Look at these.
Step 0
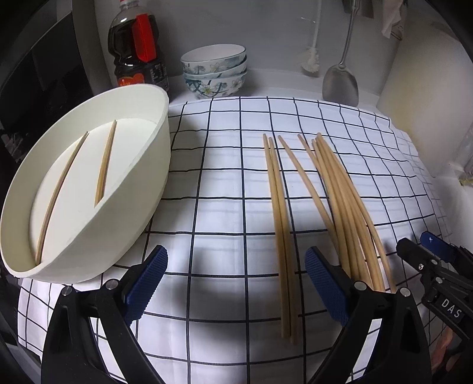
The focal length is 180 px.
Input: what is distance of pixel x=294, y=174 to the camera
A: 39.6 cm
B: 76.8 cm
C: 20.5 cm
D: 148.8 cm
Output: C
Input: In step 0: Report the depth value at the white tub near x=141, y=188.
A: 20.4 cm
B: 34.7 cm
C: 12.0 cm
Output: C
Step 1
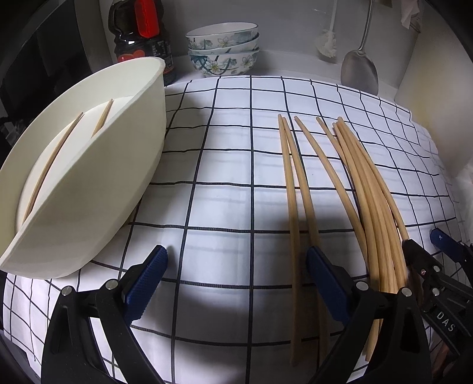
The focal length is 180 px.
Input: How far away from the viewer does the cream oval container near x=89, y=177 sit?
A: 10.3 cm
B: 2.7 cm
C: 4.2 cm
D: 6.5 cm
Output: D
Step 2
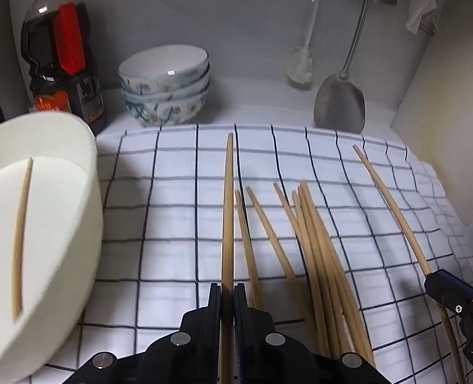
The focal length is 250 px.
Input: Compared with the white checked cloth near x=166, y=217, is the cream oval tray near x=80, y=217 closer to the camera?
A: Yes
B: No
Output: A
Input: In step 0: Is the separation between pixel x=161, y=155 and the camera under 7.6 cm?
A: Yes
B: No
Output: B
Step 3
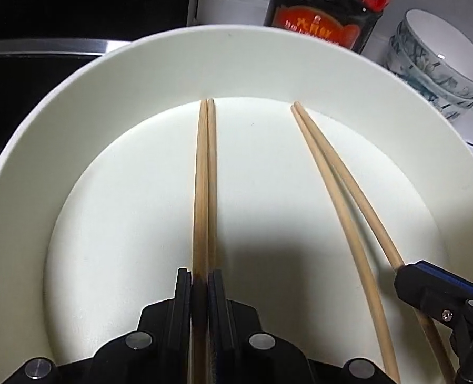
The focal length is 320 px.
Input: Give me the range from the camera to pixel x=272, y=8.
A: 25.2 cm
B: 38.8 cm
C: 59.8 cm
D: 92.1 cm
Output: A
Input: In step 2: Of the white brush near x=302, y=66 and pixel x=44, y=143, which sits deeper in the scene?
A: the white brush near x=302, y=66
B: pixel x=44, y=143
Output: A
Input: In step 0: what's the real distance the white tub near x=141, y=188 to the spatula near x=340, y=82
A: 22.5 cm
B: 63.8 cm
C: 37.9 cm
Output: C
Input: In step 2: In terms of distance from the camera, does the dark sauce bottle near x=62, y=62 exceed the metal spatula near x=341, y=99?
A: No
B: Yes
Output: A
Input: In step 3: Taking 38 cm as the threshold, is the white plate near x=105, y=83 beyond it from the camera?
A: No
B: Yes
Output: A
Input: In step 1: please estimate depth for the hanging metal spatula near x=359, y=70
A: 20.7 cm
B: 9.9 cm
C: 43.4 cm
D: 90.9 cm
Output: A
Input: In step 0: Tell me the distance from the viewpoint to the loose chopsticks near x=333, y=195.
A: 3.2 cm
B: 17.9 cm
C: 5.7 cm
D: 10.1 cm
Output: B
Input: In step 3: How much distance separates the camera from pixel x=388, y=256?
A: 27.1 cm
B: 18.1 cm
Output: B
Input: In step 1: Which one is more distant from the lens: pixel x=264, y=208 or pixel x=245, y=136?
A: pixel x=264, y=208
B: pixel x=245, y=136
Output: B
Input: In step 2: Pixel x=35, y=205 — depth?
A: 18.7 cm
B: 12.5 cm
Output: A
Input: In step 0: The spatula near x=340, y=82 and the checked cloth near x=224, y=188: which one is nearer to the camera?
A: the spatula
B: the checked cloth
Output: B
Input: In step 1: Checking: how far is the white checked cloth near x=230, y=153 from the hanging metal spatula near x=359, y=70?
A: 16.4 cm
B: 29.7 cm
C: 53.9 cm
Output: B
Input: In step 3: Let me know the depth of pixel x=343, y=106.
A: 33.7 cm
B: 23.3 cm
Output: B
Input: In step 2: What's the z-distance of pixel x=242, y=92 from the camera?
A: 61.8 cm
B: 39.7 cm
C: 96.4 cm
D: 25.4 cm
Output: B
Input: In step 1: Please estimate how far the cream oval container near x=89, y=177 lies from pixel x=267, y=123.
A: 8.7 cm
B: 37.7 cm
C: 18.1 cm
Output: C
